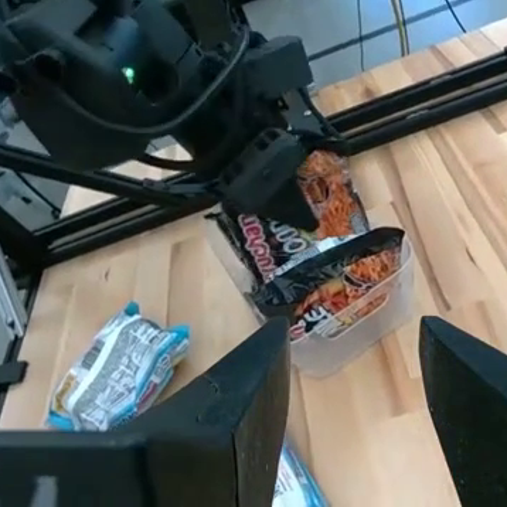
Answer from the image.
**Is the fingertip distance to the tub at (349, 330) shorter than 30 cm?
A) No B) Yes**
B

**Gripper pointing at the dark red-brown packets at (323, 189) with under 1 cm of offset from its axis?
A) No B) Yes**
A

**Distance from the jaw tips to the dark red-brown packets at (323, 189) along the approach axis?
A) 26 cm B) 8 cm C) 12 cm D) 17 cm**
A

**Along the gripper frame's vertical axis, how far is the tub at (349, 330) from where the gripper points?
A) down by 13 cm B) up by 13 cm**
A

